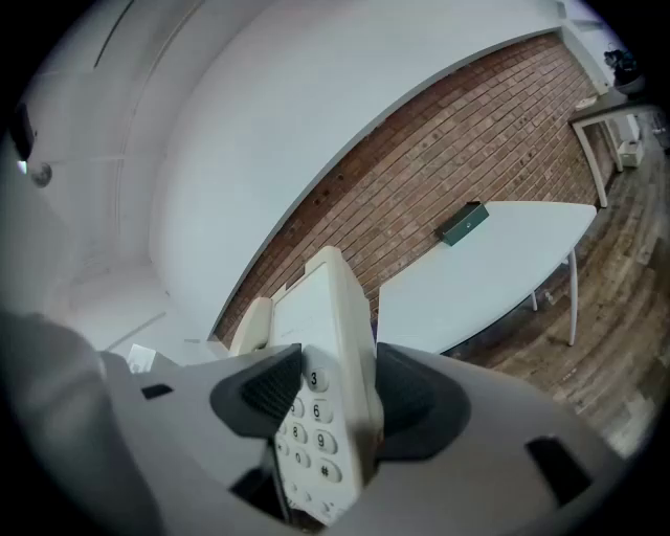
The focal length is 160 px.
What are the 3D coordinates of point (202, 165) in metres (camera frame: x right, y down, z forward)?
(-0.968, -0.729, 0.818)

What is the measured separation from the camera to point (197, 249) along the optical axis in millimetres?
1089

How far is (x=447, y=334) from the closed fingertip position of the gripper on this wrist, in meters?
0.400

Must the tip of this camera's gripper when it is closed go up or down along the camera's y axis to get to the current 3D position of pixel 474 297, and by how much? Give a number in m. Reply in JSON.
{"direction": "down", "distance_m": 0.033}

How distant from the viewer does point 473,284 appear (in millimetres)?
391

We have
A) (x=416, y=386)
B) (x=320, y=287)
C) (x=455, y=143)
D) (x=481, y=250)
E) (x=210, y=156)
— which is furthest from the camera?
(x=210, y=156)

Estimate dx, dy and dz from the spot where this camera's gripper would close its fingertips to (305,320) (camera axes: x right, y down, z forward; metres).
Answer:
(-0.019, -0.009, 0.017)

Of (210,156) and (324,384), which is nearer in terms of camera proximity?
(324,384)

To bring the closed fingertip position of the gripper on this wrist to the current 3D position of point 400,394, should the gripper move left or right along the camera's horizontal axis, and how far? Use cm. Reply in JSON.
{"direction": "right", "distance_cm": 4.4}

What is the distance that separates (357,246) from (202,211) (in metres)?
1.170

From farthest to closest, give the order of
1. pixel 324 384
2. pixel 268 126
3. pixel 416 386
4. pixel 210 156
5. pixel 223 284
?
1. pixel 223 284
2. pixel 210 156
3. pixel 268 126
4. pixel 324 384
5. pixel 416 386

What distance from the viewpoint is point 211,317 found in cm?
139.6

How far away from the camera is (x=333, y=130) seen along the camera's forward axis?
616mm

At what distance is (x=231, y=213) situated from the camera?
0.890 metres

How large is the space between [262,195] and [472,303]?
1.046 metres

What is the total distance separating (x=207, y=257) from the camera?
3.543 ft

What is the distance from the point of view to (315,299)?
0.406ft

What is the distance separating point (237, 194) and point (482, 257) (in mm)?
1261

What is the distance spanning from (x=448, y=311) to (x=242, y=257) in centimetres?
116.0

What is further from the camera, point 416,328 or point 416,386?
point 416,328

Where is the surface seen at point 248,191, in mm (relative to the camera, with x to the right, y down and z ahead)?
(-523, -450, 814)

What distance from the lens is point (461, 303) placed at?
1.266ft

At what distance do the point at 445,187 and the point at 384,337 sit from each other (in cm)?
79.8

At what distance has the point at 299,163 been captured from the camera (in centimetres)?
70.6

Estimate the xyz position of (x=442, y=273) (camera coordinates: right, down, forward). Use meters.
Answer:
(0.423, 0.027, 0.569)

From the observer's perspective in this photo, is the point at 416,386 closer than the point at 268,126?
Yes

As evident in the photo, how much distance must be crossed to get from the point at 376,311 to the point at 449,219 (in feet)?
2.333
